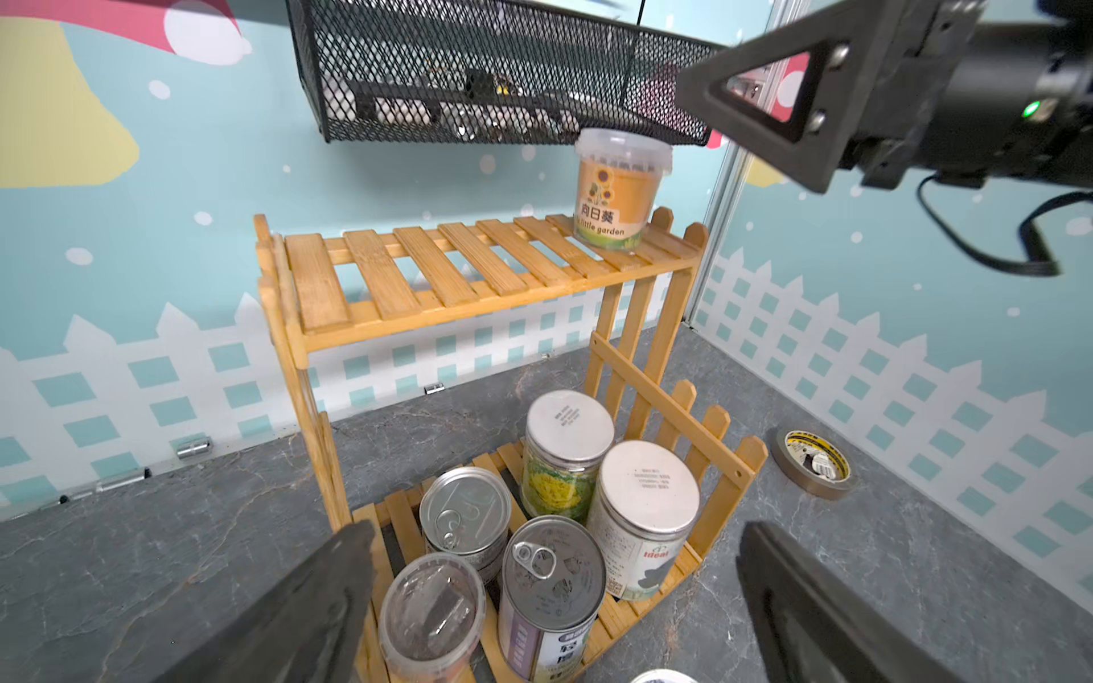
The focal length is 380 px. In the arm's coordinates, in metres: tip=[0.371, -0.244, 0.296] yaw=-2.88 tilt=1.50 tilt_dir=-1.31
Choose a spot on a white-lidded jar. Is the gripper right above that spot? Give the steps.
White-lidded jar: pixel (646, 499)
Spot straight below the gripper: below the picture
Error right in the picture ≈ 0.093 m
Error up in the picture ≈ 0.141 m
Picture right, in the arm's axes = (cos(yaw), sin(yaw)) = (cos(-2.88), sin(-2.88)) = (-0.966, -0.259)
Picture up, in the arm's axes = (-sin(yaw), cos(yaw)) = (0.259, -0.966)
Move = error right × picture right + error up × picture up = 0.093 × (-0.966, -0.259) + 0.141 × (0.259, -0.966) = (-0.053, -0.160) m
New position = tip + move = (0.371, -0.244) + (-0.053, -0.160) = (0.318, -0.404) m
Distance to move = √((-0.053)² + (-0.160)²) = 0.169 m
Lined up (within 0.02 m)? 0.169 ≥ 0.02, so no
